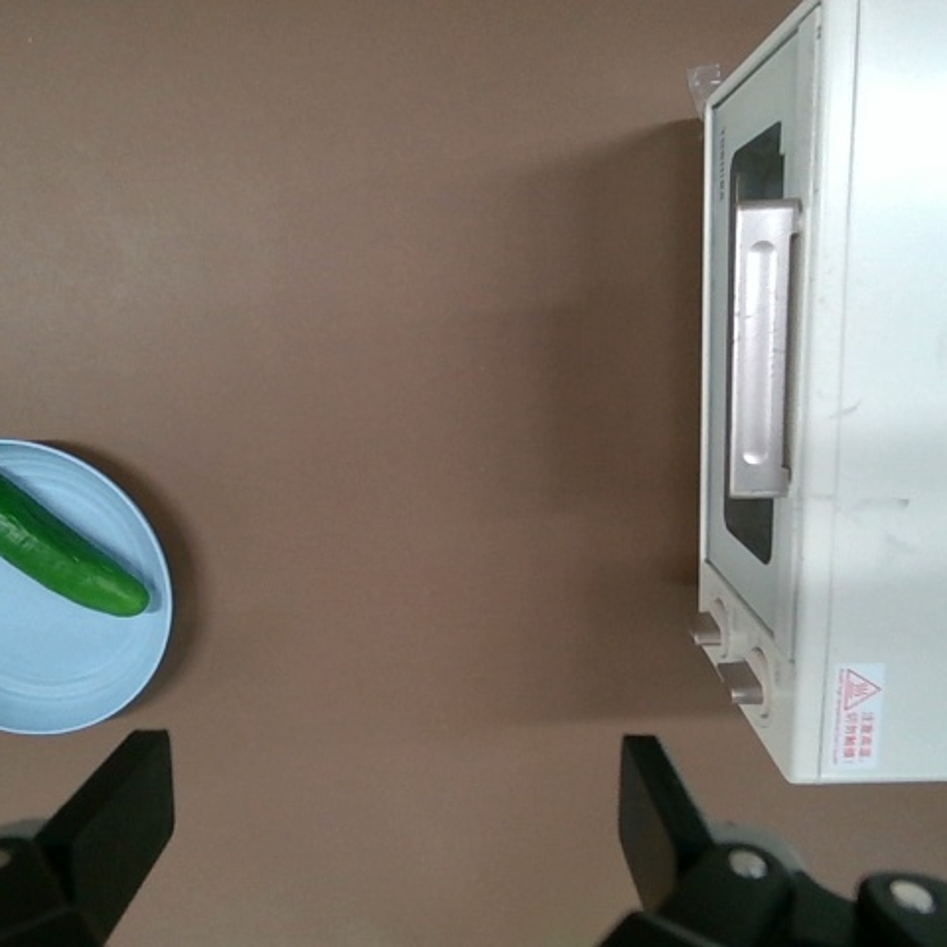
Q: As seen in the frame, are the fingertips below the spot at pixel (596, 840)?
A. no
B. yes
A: A.
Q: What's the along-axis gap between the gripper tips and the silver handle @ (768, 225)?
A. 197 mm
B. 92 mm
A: A.
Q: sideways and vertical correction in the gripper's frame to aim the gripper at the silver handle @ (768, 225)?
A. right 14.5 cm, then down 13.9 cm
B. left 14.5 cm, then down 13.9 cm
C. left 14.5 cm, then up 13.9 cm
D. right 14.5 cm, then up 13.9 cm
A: D.
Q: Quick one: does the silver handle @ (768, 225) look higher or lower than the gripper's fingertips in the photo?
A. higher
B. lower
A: A.
